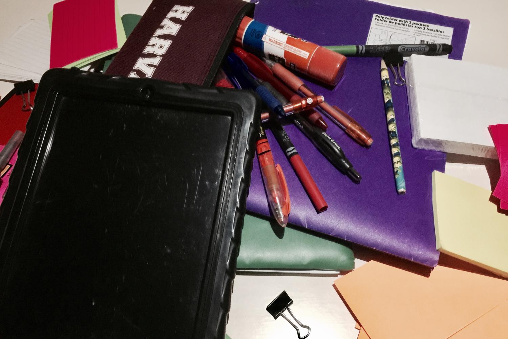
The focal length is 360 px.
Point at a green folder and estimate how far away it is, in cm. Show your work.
Pixel: (289, 249)
Endpoints: (241, 242), (353, 258)
Apparent size = sqrt((353 - 241)^2 + (258 - 242)^2) = 113 px
Real size ≈ 10.9 cm
Distance = focal length * real size / apparent size = 360 * 10.9 / 113 = 34.7 cm
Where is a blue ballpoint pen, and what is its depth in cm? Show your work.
Pixel: (253, 84)
Endpoints: (227, 55), (285, 116)
Apparent size = sqrt((285 - 227)^2 + (116 - 55)^2) = 84 px
Real size ≈ 8.8 cm
Distance = focal length * real size / apparent size = 360 * 8.8 / 84 = 37.7 cm
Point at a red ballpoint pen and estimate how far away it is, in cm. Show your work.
Pixel: (324, 105)
Endpoints: (266, 59), (371, 143)
Apparent size = sqrt((371 - 266)^2 + (143 - 59)^2) = 134 px
Real size ≈ 14.2 cm
Distance = focal length * real size / apparent size = 360 * 14.2 / 134 = 38.1 cm
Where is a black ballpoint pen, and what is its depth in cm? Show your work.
Pixel: (327, 148)
Endpoints: (293, 114), (359, 180)
Apparent size = sqrt((359 - 293)^2 + (180 - 114)^2) = 93 px
Real size ≈ 9.4 cm
Distance = focal length * real size / apparent size = 360 * 9.4 / 93 = 36.4 cm
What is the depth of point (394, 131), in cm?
37.2
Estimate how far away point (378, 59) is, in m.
0.41
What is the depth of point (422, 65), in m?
0.39
